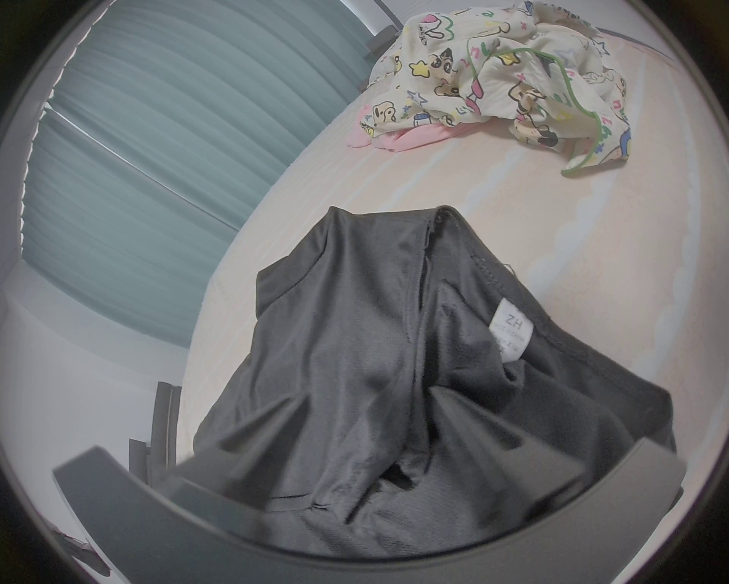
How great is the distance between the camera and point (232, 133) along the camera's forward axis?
0.883 m

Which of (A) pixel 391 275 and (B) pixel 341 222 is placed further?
(B) pixel 341 222

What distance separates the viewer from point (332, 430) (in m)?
0.116

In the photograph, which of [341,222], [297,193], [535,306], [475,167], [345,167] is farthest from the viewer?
[297,193]

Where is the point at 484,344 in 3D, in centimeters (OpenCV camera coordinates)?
(5.5, 2.4, 8.0)

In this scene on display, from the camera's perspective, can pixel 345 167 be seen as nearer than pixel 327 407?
No

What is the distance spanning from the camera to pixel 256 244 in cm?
50.9

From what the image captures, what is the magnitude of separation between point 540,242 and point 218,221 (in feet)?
5.507

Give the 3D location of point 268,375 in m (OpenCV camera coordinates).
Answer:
(-0.100, 0.087, 0.184)

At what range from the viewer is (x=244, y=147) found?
0.971m

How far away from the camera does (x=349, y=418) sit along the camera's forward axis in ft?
0.374

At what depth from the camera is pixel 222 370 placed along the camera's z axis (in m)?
0.313

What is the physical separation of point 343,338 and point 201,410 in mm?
487

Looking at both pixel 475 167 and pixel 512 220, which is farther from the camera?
pixel 475 167

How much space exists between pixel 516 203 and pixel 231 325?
1.581 feet

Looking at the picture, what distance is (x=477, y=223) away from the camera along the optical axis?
0.124 m

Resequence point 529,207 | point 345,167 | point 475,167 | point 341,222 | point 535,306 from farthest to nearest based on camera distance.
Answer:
point 345,167 → point 341,222 → point 475,167 → point 529,207 → point 535,306

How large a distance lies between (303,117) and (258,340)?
4.754 ft

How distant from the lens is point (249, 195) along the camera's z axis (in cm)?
117.9

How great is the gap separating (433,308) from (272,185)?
58.51 inches

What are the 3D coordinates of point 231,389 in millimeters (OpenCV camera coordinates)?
(-192, 141, 234)

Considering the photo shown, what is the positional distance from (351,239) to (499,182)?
0.135m

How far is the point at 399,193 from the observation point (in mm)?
192
